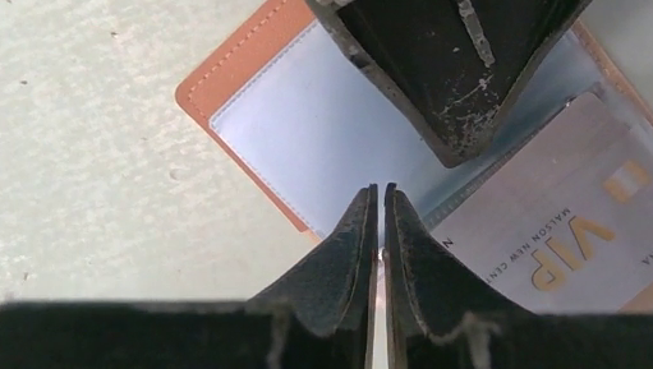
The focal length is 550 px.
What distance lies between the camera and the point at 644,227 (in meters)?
0.165

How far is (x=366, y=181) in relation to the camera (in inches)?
6.77

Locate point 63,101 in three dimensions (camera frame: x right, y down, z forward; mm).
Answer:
(-80, -26, 177)

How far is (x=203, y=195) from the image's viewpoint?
0.595ft

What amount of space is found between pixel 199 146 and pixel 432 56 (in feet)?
0.284

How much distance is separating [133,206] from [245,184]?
3.8cm

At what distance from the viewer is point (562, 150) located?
0.524ft

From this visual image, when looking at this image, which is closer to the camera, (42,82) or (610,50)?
(610,50)

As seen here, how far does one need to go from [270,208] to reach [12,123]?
0.278 feet

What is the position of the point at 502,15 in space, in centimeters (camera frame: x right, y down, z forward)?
(3.7, -3.6, 11.1)

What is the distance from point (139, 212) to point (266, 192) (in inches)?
1.67

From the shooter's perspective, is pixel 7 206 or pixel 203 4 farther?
pixel 7 206

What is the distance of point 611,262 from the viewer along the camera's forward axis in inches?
6.68

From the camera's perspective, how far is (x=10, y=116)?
181mm

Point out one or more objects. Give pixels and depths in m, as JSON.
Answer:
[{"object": "card holder", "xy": [274, 106], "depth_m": 0.168}]

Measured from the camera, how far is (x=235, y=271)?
189mm

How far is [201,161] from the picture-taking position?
17.7cm

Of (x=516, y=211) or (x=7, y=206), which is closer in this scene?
(x=516, y=211)
